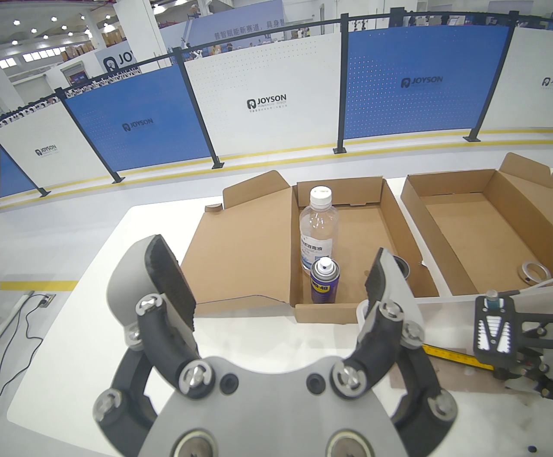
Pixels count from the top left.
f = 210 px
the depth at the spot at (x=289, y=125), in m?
Around 2.234 m.
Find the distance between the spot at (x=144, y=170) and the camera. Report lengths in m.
Around 2.767 m.
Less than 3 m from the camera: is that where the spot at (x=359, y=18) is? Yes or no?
Yes.
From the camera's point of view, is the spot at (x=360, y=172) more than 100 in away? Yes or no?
No.
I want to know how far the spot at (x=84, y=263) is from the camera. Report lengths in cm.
Around 169.6 cm.
